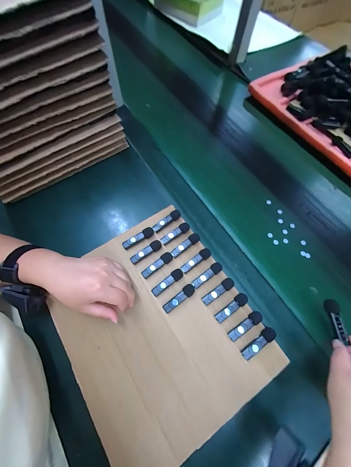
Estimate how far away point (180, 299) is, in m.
0.32
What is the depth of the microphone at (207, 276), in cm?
34.2
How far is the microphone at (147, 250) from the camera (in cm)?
36.1
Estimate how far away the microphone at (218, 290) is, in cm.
33.1
